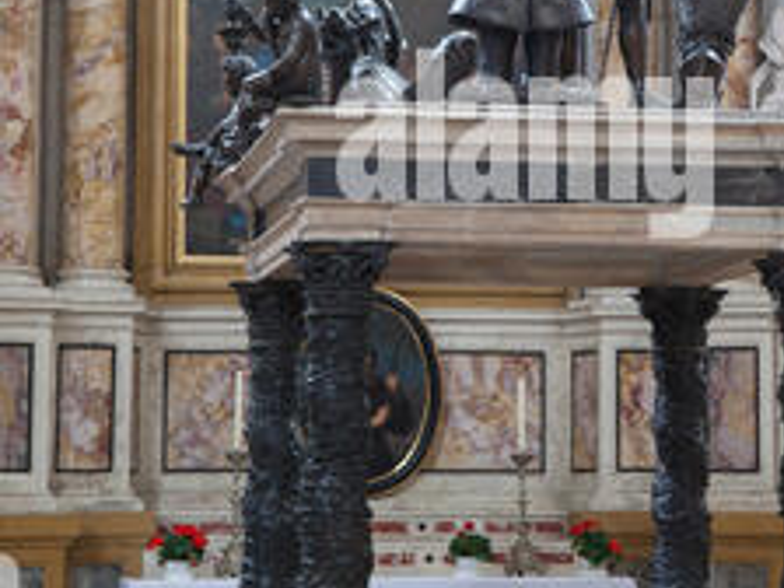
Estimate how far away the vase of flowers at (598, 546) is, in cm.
1430.5
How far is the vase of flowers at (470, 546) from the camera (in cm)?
1432.0
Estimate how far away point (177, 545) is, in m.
13.922
